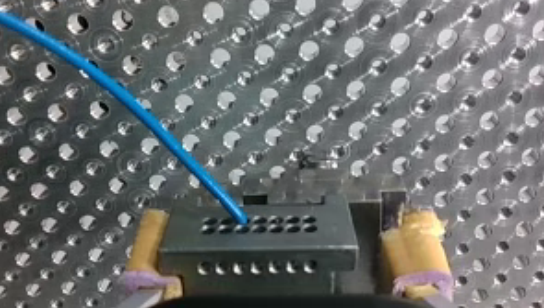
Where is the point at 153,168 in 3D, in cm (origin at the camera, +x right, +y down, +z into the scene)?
(-6.8, 0.8, 32.1)

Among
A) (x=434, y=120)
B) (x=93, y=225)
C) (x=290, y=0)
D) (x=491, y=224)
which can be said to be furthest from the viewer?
(x=93, y=225)

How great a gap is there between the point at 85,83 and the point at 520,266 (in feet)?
0.886

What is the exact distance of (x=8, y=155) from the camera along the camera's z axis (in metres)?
0.319

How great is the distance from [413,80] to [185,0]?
12.3 cm

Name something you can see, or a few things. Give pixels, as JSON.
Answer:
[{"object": "cable", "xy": [120, 98]}, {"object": "dark connector", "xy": [259, 240]}]

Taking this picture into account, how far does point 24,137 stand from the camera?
0.314 m

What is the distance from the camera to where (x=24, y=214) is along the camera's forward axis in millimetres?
335

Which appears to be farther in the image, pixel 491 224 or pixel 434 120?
pixel 491 224

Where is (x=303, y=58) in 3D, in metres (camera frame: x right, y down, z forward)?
(0.016, -0.049, 0.284)

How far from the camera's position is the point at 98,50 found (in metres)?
0.290

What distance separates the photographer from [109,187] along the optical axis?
326mm

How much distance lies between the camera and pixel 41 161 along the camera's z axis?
1.049ft

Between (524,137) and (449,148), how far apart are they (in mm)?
39

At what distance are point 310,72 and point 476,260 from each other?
0.506ft

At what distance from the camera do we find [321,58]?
0.283 m

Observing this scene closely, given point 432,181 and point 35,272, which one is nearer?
point 432,181

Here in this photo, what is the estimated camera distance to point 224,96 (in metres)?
0.300
